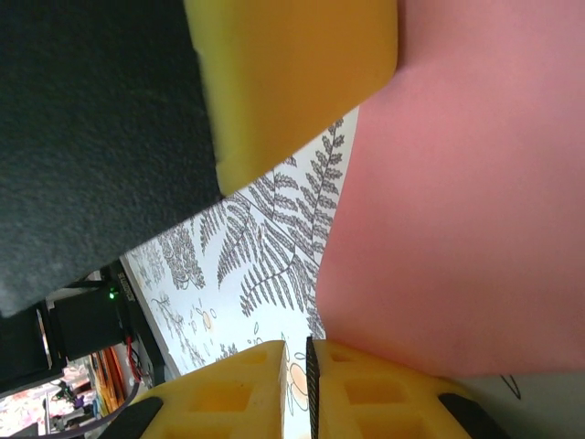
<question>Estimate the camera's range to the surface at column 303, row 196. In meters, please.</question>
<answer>0.09 meters.</answer>
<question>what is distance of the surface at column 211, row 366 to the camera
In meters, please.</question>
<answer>0.07 meters.</answer>
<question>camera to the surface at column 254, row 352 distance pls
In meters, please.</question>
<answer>0.08 meters.</answer>
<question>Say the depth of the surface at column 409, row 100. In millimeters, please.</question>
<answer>63 millimeters.</answer>
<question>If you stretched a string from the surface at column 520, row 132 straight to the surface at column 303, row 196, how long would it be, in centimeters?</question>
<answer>5 centimeters.</answer>
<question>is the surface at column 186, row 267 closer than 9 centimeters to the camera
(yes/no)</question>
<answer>No.</answer>
